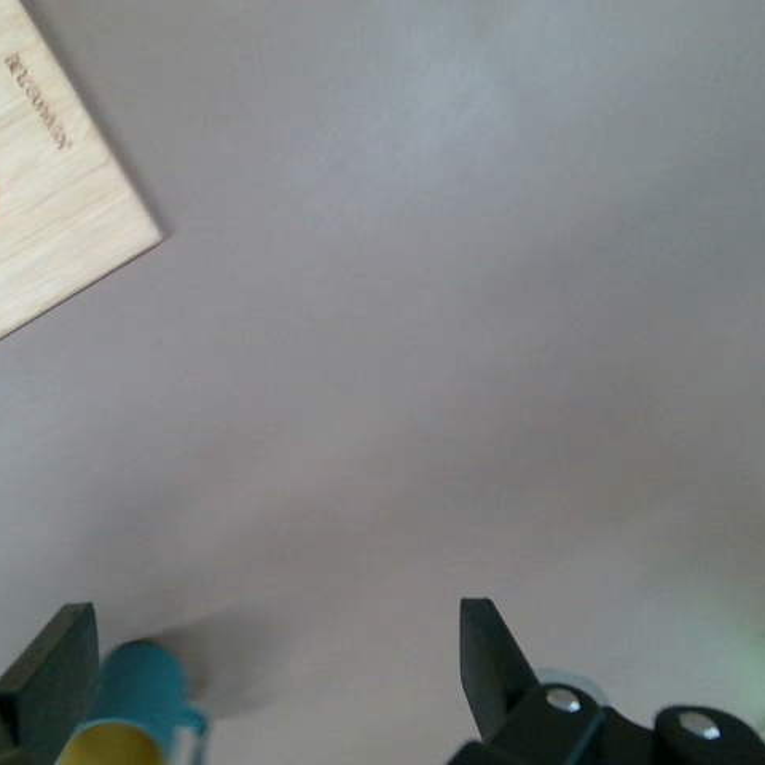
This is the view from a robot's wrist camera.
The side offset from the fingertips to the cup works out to 11 centimetres left.
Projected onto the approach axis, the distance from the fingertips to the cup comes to 24 centimetres.
